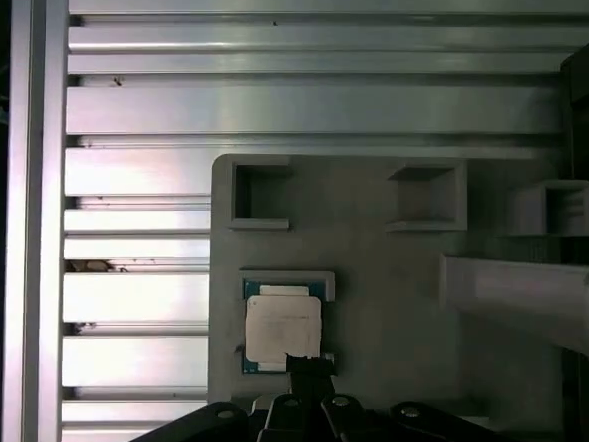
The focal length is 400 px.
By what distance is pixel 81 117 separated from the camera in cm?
24.8

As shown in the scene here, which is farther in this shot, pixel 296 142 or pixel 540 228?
pixel 296 142

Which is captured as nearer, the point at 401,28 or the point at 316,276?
the point at 316,276

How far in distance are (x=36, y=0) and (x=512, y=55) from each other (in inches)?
12.30

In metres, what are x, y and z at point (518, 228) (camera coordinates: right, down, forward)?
(0.127, 0.004, 0.226)

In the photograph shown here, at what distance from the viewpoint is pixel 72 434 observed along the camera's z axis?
24.0 centimetres

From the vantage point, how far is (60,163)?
24.7 cm

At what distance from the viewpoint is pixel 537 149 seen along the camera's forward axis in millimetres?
256

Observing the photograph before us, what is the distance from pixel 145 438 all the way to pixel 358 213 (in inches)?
6.99

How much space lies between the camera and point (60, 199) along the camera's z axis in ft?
0.806

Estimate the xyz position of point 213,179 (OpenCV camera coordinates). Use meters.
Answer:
(-0.050, -0.026, 0.244)

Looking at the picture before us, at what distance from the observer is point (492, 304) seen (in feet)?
0.616

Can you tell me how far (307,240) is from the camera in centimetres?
24.2

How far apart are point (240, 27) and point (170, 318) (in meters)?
0.191

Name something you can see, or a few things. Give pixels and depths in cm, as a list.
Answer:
- chip [281,328]: 22.5 cm

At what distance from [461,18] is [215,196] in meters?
0.197

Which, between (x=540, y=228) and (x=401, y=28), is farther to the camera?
(x=401, y=28)

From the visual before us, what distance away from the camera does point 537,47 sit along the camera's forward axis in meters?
0.260
